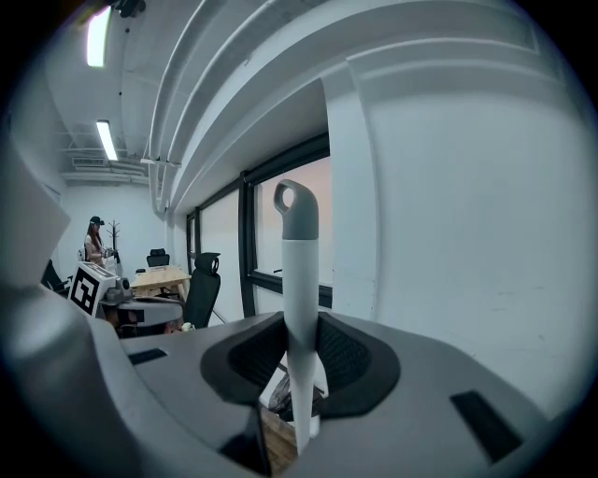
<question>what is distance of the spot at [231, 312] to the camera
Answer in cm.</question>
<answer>Around 153.9 cm</answer>
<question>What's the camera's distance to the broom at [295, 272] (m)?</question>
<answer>Around 0.084 m</answer>
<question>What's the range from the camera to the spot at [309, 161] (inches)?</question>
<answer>Around 29.1 in</answer>
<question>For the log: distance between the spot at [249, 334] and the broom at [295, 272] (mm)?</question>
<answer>Around 45 mm</answer>
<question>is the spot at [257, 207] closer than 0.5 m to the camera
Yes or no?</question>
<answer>No</answer>
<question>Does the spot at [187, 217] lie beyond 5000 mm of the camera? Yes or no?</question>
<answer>No</answer>
